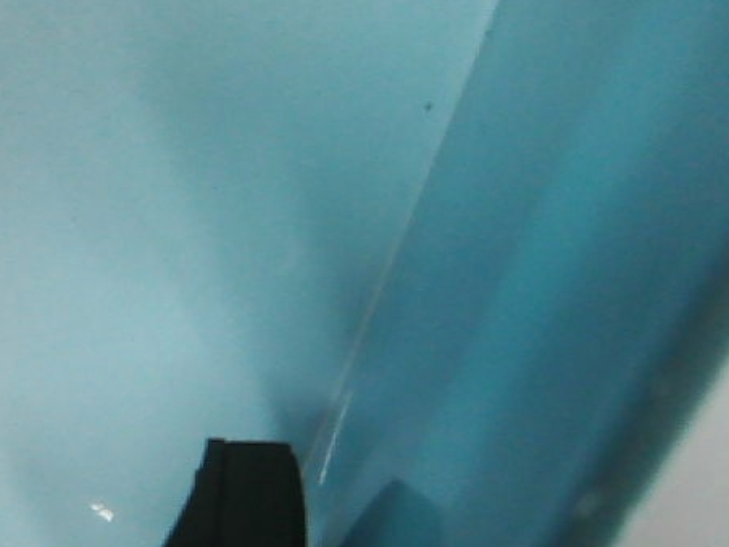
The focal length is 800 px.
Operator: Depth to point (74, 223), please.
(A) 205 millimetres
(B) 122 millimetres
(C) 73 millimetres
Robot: (B) 122 millimetres
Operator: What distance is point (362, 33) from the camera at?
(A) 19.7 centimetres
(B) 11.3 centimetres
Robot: (B) 11.3 centimetres
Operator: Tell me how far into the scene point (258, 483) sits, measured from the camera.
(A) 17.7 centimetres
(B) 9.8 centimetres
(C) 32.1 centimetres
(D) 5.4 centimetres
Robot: (B) 9.8 centimetres
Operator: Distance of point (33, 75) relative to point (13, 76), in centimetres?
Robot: 0.3 centimetres
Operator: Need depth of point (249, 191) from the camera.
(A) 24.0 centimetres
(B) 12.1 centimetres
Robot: (B) 12.1 centimetres
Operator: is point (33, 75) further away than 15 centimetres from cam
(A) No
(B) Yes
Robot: (A) No
